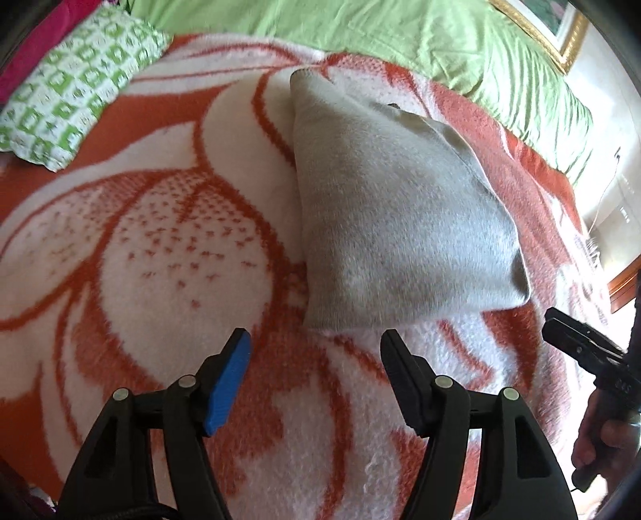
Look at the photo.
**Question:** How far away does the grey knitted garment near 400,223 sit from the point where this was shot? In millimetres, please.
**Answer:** Its depth is about 160 mm.

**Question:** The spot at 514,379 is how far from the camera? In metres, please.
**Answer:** The spot at 514,379 sits about 0.178 m away.

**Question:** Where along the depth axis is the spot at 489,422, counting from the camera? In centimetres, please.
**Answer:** Approximately 5.8 cm.

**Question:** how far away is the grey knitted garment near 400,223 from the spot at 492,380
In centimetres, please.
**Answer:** 17.8 cm or so.

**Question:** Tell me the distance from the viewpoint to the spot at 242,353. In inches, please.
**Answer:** Looks like 4.2 in.

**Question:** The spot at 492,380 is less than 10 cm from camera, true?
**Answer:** No

